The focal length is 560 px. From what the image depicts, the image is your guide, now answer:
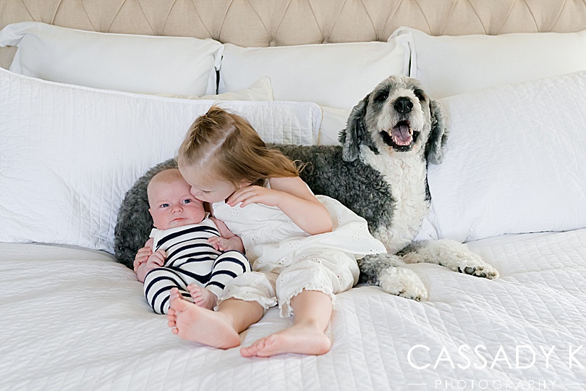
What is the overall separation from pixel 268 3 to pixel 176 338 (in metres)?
1.62

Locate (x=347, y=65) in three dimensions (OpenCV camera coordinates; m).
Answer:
(0.21, -0.49, 2.14)

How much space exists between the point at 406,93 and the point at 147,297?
2.97 feet

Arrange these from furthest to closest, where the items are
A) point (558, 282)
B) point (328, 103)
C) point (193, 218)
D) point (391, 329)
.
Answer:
point (328, 103) → point (193, 218) → point (558, 282) → point (391, 329)

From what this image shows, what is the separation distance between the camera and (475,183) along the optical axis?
1.72 metres

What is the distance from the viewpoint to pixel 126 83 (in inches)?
81.5

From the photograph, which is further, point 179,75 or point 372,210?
point 179,75

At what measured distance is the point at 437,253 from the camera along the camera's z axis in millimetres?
1635

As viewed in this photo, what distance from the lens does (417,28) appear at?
7.75 ft

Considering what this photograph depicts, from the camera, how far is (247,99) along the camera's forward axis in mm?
2035

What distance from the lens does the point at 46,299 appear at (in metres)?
1.26

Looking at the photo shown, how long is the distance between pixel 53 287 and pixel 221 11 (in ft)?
4.60

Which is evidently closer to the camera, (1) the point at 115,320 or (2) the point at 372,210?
(1) the point at 115,320

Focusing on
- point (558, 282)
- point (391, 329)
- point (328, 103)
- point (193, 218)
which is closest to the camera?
point (391, 329)

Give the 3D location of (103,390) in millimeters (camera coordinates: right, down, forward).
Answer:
(-314, 322, 933)

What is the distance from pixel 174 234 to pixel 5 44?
4.03ft

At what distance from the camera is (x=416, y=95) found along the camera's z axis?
1663mm

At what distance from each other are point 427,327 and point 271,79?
131 cm

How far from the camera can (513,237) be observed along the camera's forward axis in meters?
1.71

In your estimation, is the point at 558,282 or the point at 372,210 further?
the point at 372,210

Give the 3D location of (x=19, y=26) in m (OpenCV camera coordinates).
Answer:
(-1.04, -0.64, 2.15)

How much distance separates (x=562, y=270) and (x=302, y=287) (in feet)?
2.16

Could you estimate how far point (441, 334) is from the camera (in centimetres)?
110
